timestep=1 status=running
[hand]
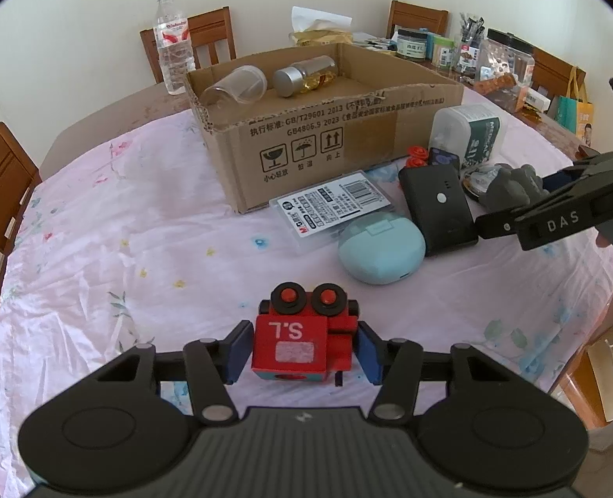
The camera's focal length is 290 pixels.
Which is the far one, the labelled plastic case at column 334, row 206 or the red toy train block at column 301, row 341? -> the labelled plastic case
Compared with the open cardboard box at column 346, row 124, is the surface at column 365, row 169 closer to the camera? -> no
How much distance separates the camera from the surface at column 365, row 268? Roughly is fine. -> 0.17 m
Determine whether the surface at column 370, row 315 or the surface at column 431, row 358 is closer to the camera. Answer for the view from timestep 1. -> the surface at column 431, row 358
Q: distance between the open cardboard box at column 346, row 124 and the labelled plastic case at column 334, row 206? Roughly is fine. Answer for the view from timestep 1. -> 0.06 m
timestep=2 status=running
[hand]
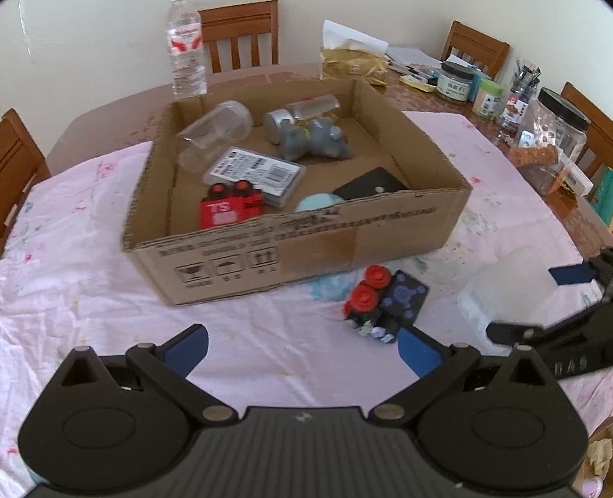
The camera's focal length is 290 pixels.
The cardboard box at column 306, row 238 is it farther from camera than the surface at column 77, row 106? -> no
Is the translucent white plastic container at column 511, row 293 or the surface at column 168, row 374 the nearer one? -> the surface at column 168, row 374
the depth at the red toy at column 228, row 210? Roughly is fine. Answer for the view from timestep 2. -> 0.22 m
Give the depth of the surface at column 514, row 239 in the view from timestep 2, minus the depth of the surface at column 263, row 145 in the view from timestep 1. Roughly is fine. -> 0.08 m
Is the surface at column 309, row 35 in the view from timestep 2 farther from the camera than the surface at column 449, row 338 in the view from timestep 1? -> yes
